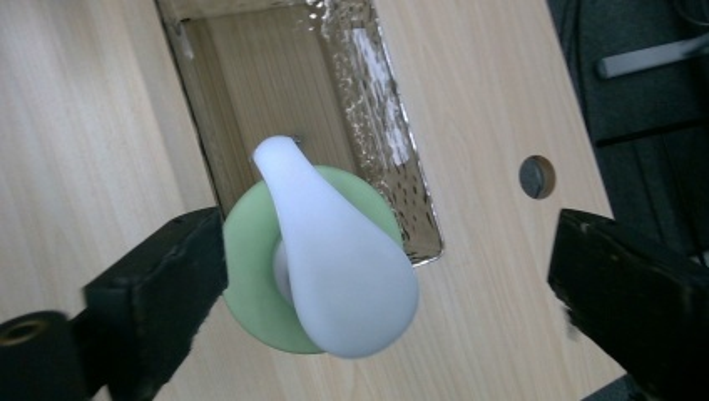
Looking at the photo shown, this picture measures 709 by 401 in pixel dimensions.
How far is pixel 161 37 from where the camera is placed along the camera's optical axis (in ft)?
1.040

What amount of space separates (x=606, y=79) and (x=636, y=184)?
1.229 feet

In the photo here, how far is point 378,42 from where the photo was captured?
0.959 ft

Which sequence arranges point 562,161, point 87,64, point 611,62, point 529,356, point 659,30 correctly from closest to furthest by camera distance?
point 87,64
point 529,356
point 562,161
point 611,62
point 659,30

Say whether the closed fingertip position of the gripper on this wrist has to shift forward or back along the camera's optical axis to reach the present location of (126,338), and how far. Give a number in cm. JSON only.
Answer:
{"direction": "back", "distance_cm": 5.2}

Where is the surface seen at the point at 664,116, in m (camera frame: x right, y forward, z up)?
(1.110, 1.289, 0.300)

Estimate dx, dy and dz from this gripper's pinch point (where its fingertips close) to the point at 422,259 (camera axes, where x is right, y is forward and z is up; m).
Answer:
(0.045, 0.175, -0.041)

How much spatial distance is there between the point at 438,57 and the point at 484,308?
267mm

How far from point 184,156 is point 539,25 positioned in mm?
412

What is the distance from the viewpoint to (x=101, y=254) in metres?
0.295

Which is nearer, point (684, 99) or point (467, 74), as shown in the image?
point (467, 74)

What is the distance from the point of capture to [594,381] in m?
0.405

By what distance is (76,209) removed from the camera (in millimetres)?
293

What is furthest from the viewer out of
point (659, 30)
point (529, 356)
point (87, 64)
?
point (659, 30)

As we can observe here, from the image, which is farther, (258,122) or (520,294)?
(520,294)

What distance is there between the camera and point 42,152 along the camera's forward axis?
28.9 centimetres

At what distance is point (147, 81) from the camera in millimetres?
311

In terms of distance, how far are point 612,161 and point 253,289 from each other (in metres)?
1.415

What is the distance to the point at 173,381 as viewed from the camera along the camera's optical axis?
0.992ft

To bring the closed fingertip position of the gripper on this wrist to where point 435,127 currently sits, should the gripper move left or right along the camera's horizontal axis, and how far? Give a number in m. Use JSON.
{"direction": "right", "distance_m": 0.076}

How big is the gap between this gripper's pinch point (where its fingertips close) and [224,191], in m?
0.241

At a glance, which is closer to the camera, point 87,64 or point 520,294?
point 87,64

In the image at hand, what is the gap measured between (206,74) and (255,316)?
0.833 feet

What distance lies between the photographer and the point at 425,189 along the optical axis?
28.3cm

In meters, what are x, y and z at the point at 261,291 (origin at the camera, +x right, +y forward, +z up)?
(-0.037, 0.144, -0.036)

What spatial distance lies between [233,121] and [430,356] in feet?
0.962

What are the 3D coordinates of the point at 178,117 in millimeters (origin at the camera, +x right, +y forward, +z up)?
(-153, 315, 72)
